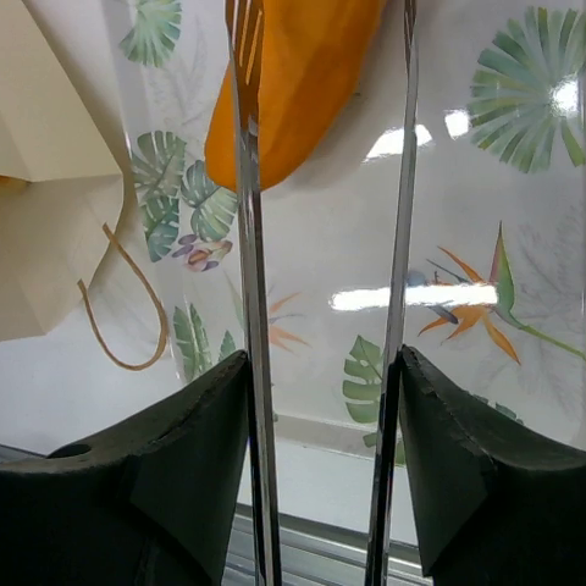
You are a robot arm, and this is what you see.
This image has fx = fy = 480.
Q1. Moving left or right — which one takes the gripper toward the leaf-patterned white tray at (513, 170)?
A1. right

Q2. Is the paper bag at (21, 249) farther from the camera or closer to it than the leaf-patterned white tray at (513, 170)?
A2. farther

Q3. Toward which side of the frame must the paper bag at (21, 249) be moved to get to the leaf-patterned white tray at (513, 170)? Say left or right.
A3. right

